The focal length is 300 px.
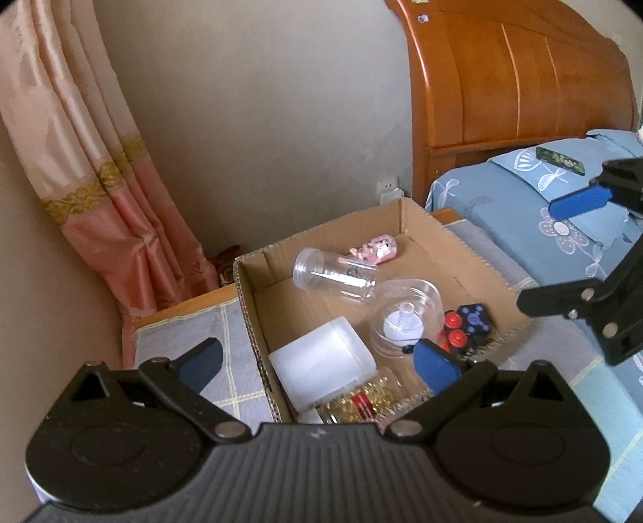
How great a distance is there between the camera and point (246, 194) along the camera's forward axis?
2.857 ft

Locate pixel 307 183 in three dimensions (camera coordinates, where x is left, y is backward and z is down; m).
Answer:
(0.033, -0.907, -0.268)

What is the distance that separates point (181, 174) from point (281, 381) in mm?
728

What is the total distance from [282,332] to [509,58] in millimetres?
986

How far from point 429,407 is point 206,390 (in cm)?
30.9

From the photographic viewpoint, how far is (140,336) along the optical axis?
1.255ft

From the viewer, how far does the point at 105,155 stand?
38.6 centimetres

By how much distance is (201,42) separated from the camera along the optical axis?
0.548 meters

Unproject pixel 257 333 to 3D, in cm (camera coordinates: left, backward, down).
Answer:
(6.2, -30.1, 6.6)

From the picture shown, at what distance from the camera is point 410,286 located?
0.991ft

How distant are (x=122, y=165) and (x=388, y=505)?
2.060 ft

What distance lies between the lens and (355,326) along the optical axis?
0.339 metres

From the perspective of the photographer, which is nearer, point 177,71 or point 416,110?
point 177,71

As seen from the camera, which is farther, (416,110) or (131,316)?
(416,110)

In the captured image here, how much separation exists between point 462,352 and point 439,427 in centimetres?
23.6

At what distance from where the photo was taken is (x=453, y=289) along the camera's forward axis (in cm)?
34.5

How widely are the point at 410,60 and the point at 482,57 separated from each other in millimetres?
227

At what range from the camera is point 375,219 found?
0.409m

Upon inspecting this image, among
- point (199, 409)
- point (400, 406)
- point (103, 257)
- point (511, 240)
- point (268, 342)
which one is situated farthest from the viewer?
point (511, 240)

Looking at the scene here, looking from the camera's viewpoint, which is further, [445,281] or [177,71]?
[177,71]

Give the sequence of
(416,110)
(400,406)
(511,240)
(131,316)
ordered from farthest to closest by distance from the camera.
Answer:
(416,110), (131,316), (511,240), (400,406)

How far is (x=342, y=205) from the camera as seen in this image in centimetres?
99.7

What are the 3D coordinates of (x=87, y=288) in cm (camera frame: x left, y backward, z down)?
(50.2, -51.1, 4.0)
